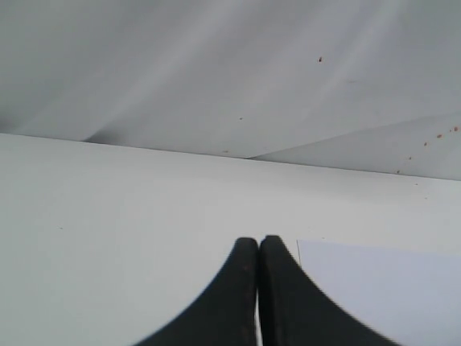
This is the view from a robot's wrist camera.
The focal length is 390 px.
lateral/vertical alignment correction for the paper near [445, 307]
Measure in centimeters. 20.1 centimetres to the right / 21.0 centimetres down.
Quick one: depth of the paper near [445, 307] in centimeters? Around 42.7 centimetres.
